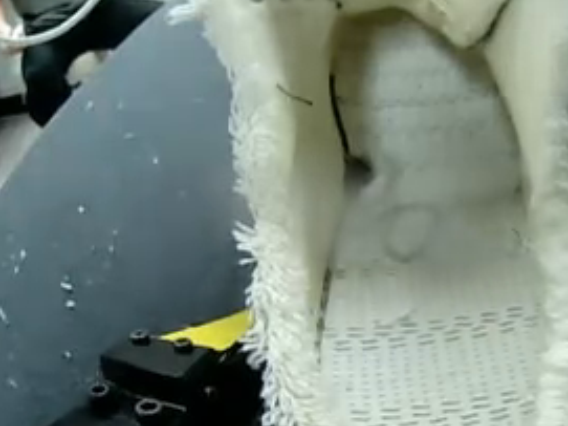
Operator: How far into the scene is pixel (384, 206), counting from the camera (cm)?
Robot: 15 cm
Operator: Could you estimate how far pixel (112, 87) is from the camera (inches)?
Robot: 11 in
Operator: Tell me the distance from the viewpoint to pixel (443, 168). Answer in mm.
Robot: 150 mm
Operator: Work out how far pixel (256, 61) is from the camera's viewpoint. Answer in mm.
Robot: 97 mm
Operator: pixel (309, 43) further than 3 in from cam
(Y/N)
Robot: Y
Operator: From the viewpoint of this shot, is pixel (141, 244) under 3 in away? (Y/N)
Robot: N
